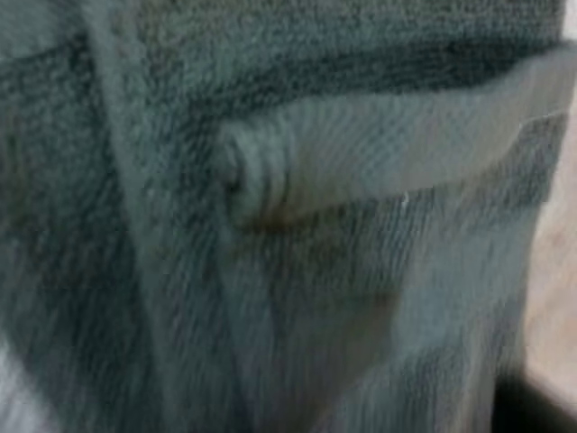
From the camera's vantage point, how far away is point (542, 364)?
29.5 cm

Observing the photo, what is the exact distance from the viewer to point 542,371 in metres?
0.298
